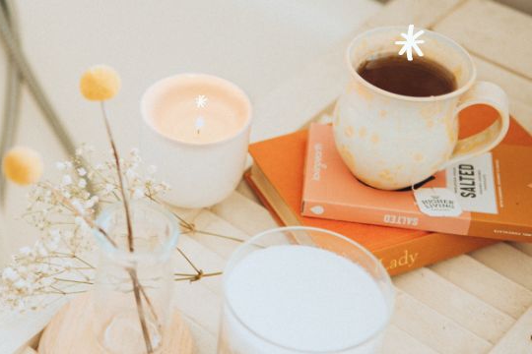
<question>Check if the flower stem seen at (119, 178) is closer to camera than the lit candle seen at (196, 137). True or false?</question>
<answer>True</answer>
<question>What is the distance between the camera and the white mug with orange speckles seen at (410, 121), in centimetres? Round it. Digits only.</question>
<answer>81</answer>
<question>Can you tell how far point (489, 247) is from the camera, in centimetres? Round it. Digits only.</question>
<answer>88</answer>
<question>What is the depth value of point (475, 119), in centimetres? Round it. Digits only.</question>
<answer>93</answer>
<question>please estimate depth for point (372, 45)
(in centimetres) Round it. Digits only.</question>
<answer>85</answer>
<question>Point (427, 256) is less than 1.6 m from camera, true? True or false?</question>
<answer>True</answer>
